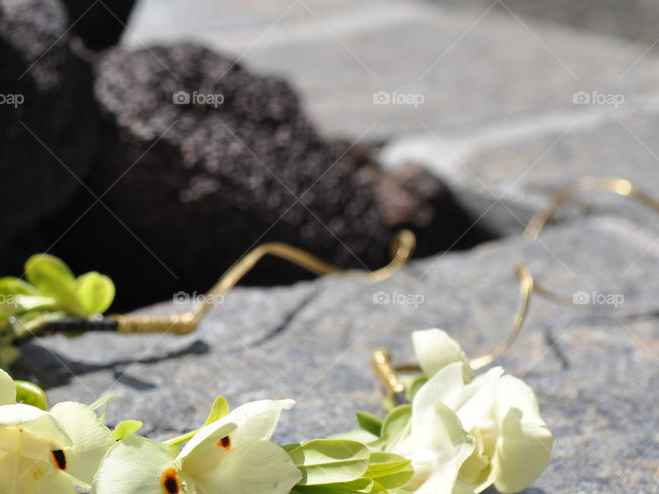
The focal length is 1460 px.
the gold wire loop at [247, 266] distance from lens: 47.0cm
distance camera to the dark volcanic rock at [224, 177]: 53.8cm
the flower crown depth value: 29.9cm
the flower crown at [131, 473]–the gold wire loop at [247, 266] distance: 18.0cm
